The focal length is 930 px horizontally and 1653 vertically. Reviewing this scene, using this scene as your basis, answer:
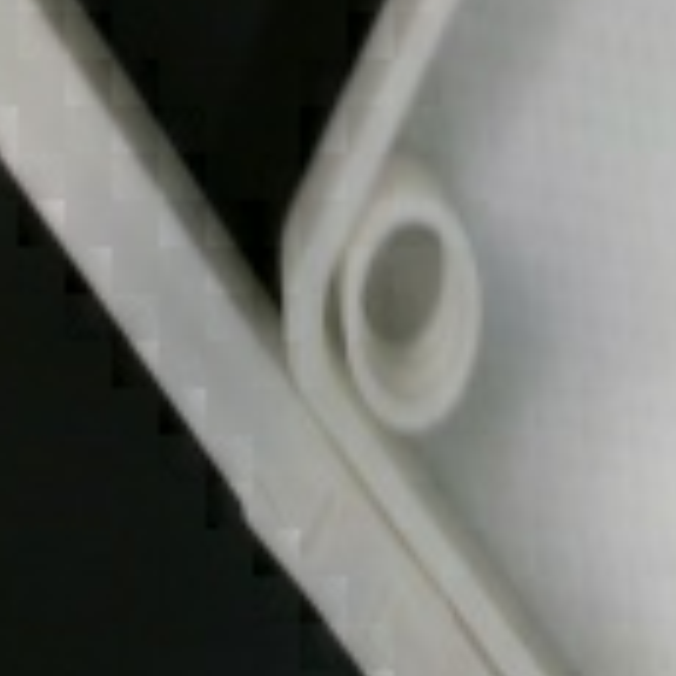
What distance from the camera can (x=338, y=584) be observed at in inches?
9.27

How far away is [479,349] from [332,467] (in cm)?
4.9

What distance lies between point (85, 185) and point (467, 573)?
0.11m

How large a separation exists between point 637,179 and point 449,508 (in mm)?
70

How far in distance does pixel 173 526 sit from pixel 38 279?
0.05 m

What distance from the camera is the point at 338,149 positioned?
0.741 feet

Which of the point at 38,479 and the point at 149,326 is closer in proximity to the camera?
the point at 149,326

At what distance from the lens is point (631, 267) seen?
0.25 m

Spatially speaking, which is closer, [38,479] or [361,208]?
[361,208]

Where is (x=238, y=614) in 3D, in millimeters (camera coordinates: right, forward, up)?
(-29, 265, -45)

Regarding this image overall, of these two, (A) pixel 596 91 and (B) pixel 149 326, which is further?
(A) pixel 596 91

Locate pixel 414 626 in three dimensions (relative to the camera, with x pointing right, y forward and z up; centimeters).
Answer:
(2.0, 24.0, -4.2)

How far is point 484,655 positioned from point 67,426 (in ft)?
0.38

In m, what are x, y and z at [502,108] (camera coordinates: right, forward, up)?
(0.043, 0.243, 0.034)

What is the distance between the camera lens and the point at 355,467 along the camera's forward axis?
0.23m

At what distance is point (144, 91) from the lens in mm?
236

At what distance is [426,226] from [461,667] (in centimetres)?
6.5

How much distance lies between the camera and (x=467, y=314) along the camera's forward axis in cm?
22.7

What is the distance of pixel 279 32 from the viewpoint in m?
0.24

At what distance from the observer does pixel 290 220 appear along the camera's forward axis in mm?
242

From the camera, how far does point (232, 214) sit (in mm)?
244
